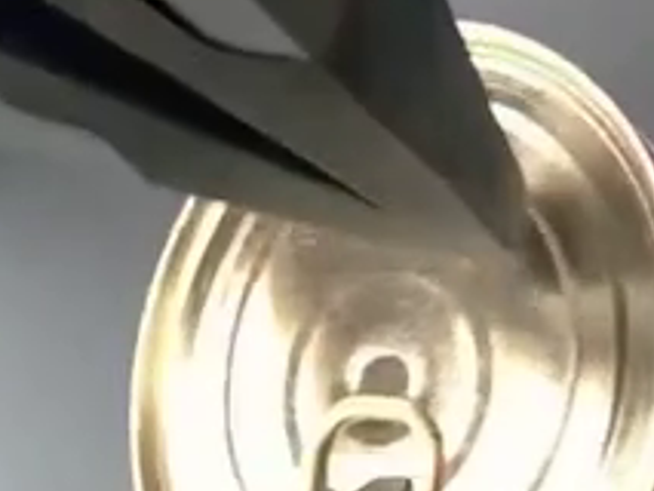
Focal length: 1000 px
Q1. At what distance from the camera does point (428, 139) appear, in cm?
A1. 9.4 centimetres, roughly.

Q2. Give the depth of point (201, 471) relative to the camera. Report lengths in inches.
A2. Estimated at 5.2 inches.

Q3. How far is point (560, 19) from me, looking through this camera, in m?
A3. That's 0.164 metres.

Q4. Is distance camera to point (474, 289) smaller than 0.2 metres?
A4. Yes

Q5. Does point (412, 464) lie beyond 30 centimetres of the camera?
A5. No

